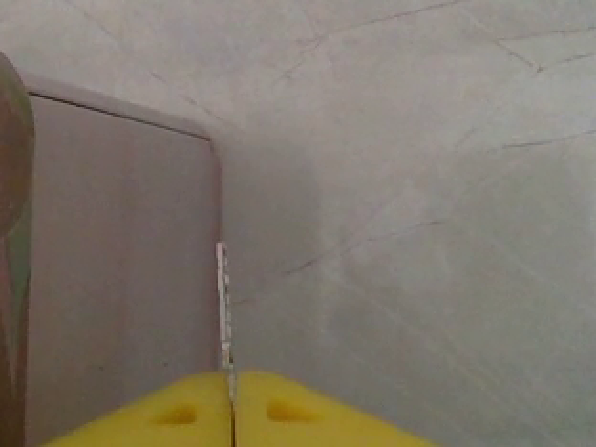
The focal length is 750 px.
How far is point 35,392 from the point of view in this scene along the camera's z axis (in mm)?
81

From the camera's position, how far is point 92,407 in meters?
0.094

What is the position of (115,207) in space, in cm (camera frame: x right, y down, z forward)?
(-2.5, -0.2, 10.3)

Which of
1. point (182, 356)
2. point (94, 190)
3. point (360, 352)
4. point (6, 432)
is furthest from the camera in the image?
point (360, 352)

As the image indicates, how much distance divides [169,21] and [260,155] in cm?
3.5

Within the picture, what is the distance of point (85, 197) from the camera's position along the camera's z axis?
0.308ft

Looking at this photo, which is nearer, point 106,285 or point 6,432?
point 6,432

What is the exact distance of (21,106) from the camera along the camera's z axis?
0.079 metres

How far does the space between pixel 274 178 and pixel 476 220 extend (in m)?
0.039

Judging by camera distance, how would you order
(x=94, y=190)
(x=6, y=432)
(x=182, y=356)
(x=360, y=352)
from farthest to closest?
(x=360, y=352) → (x=182, y=356) → (x=94, y=190) → (x=6, y=432)

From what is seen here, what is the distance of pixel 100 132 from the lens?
100 millimetres

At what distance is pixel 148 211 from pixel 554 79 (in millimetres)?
76

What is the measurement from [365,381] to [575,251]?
4.4 centimetres

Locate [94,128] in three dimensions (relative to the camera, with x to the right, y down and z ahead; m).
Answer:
(-0.027, -0.013, 0.098)

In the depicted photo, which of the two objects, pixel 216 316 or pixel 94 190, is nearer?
pixel 94 190

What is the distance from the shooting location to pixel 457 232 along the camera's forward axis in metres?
0.142

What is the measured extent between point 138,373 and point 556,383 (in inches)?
2.91

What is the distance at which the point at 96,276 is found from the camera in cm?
9.6

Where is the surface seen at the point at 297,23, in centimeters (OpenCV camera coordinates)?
(0.0, -4.0, 14.8)

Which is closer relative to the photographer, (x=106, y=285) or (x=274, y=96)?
(x=106, y=285)

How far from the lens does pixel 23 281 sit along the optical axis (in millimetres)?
78

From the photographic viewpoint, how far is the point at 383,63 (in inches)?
5.67

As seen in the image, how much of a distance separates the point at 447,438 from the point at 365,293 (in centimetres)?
2.9
